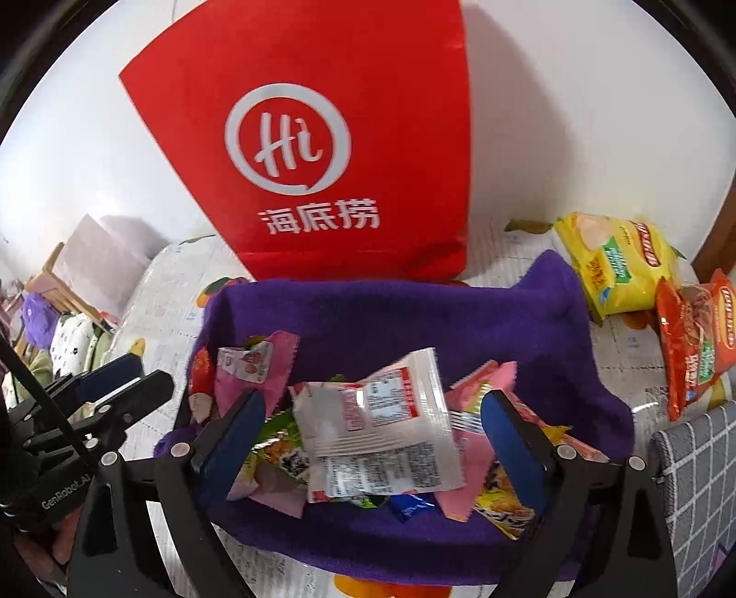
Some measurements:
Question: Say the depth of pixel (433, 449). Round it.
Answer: Close to 11 cm.

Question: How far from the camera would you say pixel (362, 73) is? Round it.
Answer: Depth: 11 cm.

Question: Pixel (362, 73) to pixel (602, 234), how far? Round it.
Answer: Somewhere around 24 cm.

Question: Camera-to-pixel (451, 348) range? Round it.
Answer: Its depth is about 22 cm.

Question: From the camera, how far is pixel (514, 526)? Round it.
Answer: The depth is 12 cm.

